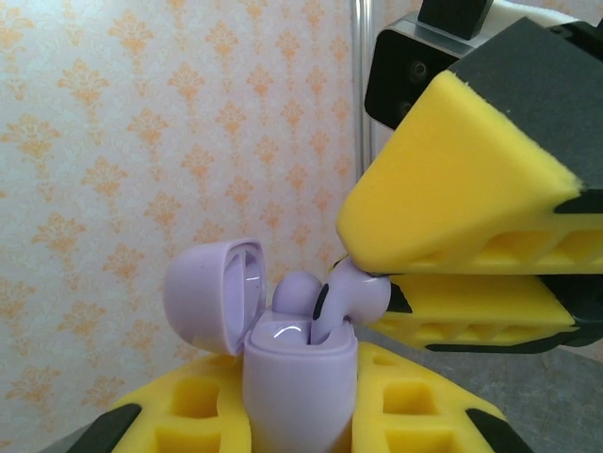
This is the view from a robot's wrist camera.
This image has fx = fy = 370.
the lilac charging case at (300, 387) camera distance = 0.056m
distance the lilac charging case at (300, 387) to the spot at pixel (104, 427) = 0.030m
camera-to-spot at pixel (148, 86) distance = 0.522m
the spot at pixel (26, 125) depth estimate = 0.435m
